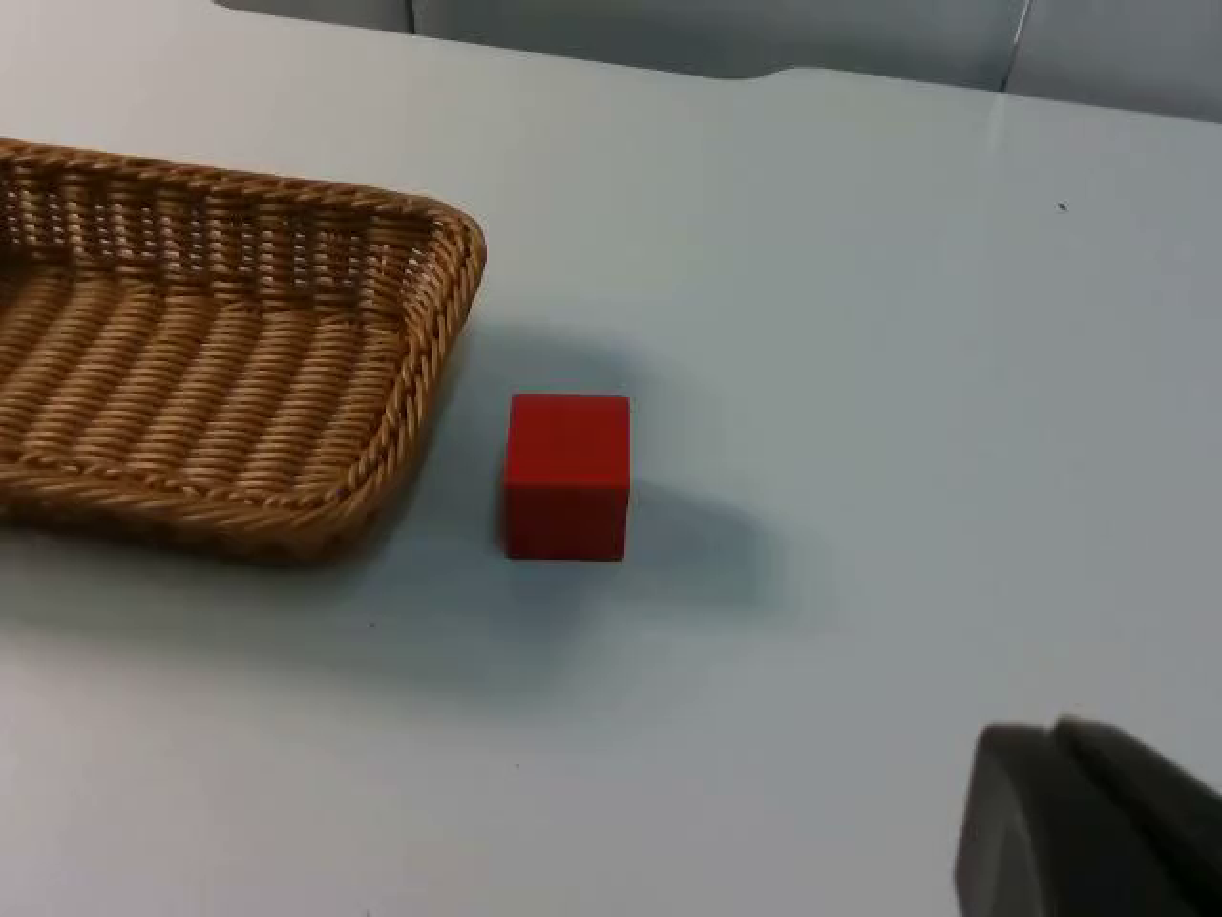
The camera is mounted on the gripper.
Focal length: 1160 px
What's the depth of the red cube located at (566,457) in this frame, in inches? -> 17.8 inches.
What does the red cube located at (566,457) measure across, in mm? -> 48 millimetres.
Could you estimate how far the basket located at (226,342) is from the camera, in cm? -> 55.2 centimetres.
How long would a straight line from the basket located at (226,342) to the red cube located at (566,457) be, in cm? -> 20.1 centimetres.
